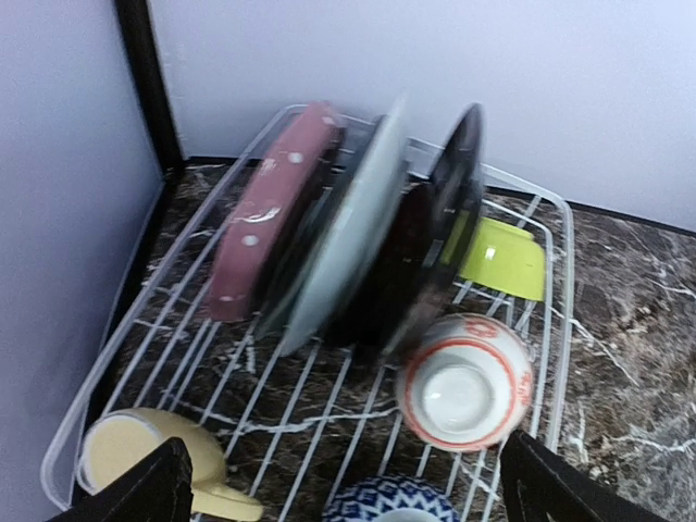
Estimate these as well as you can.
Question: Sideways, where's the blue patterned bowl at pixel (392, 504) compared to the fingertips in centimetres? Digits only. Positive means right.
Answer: 3.4

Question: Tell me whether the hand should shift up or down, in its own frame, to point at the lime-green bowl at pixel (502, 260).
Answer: down

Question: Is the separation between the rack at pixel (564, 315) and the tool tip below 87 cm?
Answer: yes

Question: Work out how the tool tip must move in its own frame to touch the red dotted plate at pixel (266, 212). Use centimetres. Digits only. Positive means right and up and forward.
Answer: -4.4, 2.9, 13.7

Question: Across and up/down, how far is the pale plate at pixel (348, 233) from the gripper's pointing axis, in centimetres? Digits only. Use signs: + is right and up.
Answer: 0.2, 2.7

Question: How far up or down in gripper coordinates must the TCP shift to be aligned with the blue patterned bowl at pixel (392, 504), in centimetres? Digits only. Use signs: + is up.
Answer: -15.3

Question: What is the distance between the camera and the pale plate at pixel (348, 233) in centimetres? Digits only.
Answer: 18.0

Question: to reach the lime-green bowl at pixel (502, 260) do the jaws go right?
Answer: yes

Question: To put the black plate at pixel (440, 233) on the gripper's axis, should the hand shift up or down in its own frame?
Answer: up

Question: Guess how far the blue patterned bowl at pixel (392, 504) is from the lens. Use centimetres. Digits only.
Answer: 21.8

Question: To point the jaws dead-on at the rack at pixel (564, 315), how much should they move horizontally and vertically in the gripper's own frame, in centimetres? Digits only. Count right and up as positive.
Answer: 26.4, -12.7

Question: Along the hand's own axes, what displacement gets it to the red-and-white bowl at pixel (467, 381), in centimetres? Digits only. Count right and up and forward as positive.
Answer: 8.1, -7.6, 11.3

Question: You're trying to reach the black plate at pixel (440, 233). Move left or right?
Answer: right

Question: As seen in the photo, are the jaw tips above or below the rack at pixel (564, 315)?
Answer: below

